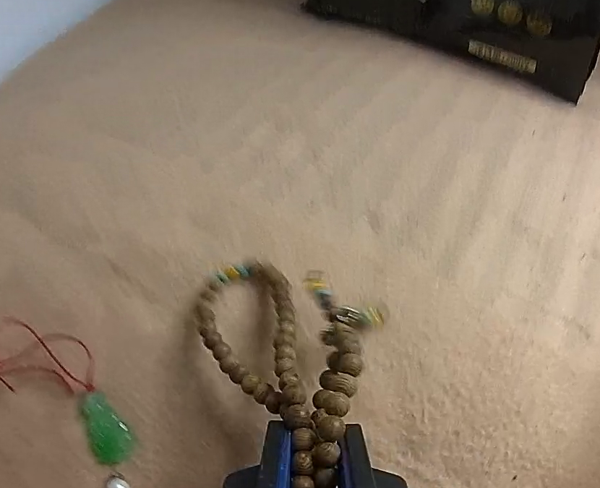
1. Please identify which of the point at (380, 101) and the point at (56, 252) is nearest the camera.
A: the point at (56, 252) B: the point at (380, 101)
A
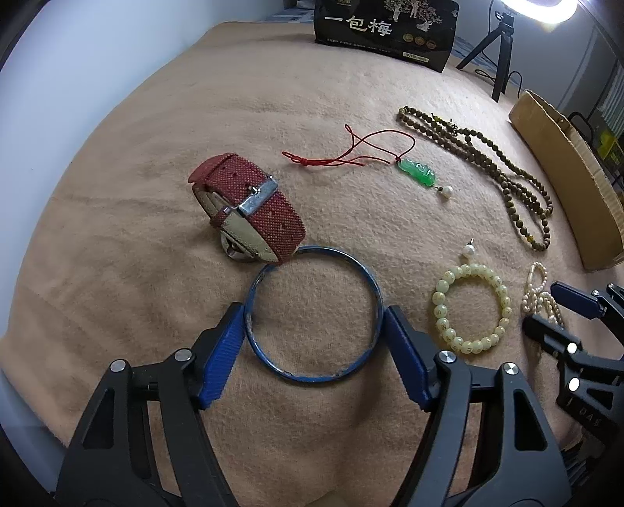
2. Please identify which of the point at (410, 117) and the point at (241, 61) is nearest the camera.
A: the point at (241, 61) B: the point at (410, 117)
B
